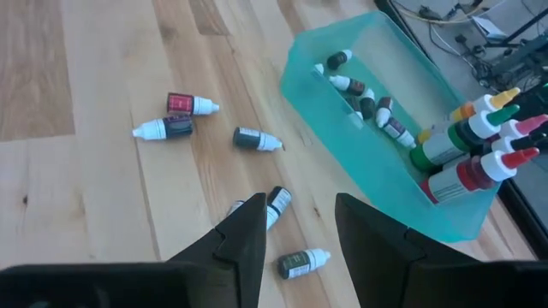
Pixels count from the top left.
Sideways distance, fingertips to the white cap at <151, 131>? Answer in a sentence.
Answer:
I need to move sideways to line up with the white cap at <151, 131>, and the move is 11.7 cm left.
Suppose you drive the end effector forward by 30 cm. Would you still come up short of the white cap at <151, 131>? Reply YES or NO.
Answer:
NO
